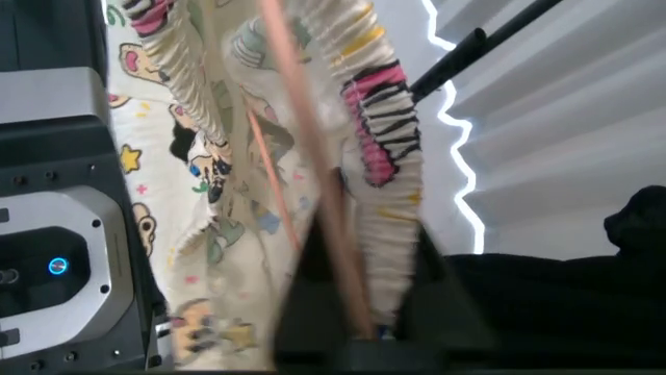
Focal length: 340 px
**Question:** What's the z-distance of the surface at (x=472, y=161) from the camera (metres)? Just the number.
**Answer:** 1.253

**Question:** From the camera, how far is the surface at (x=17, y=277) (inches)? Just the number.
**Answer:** 11.8

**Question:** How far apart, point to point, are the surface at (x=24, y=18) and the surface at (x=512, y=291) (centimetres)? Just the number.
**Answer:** 75.7

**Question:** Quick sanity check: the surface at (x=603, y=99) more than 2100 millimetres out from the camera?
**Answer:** nope

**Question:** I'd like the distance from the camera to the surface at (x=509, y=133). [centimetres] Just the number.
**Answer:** 111.4

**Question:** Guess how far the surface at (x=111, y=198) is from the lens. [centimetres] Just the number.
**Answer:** 33.5

